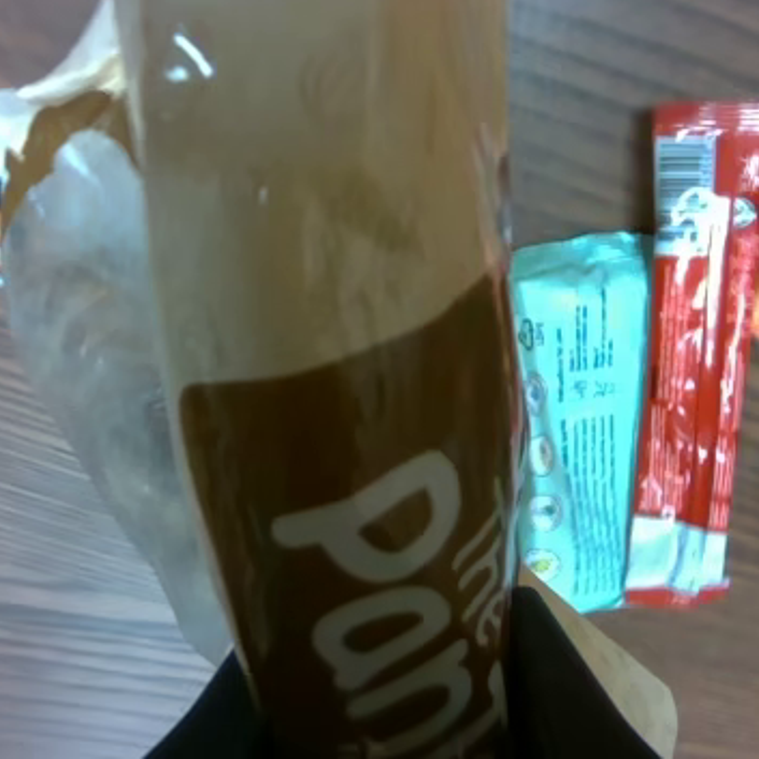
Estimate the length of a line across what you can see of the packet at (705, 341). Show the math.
True span: about 15.2 cm
Edges: (690, 603), (720, 103)
Span in the image = sqrt((720 - 690)^2 + (603 - 103)^2) = 501 px
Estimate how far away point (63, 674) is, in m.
0.267
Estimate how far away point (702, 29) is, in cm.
20.1
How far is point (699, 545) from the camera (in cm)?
21.7
